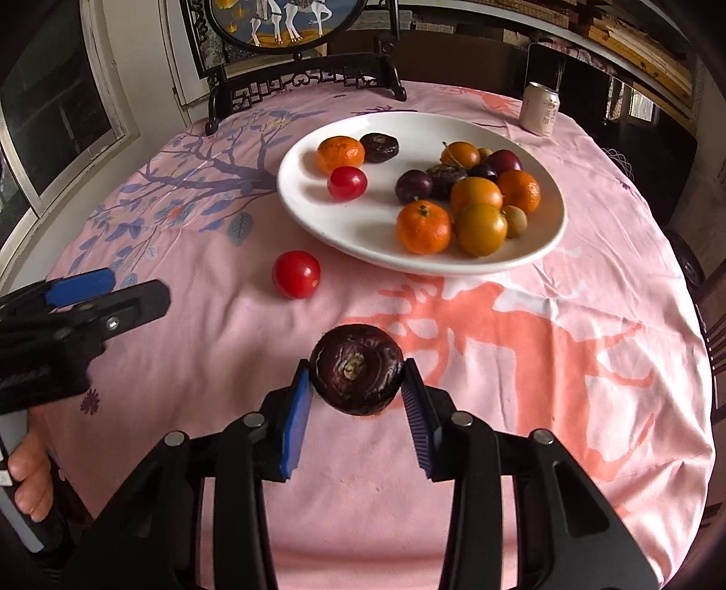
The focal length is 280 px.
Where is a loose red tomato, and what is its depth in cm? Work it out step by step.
Location: (296, 274)
Edges: (294, 299), (298, 250)
Span in pixels = √((298 − 294)² + (299 − 250)²) = 49 px
Real span ≈ 3.1 cm
Depth = focal length × real span / span in pixels = 280 × 3.1 / 49 = 17.7 cm
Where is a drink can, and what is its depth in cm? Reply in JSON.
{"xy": [539, 108], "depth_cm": 30.4}
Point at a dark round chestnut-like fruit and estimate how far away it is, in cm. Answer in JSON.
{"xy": [356, 368], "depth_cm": 10.8}
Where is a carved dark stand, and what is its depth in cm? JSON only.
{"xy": [306, 78], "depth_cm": 42.8}
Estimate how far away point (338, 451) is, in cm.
12.7
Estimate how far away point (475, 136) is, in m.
0.27
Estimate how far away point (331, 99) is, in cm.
42.8
